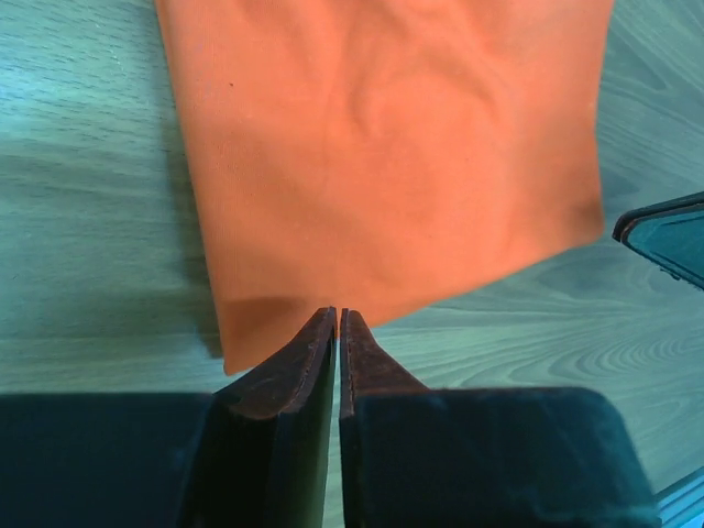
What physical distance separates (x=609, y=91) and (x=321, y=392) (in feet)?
0.928

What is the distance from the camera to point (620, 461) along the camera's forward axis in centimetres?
3.3

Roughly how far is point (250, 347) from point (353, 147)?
85 mm

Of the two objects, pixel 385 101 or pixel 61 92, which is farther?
pixel 385 101

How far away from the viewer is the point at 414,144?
18.0 centimetres

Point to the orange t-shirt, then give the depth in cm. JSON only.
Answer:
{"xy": [385, 165], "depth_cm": 17.5}

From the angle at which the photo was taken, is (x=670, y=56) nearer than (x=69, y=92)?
No

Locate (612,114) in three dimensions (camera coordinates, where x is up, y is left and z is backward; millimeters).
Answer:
(99, -164, -272)

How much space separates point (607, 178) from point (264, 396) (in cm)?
29.2

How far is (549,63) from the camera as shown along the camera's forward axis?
214mm

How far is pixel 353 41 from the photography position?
15.4 centimetres

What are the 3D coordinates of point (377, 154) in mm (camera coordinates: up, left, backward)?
(46, -9, -171)

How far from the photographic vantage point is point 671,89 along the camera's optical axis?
0.999ft

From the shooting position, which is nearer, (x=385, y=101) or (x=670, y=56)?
(x=385, y=101)

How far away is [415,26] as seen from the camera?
16.3 centimetres

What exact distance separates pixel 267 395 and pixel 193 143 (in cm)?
9.4

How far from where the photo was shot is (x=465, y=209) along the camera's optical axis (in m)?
0.207

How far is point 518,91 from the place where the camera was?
20.8 centimetres
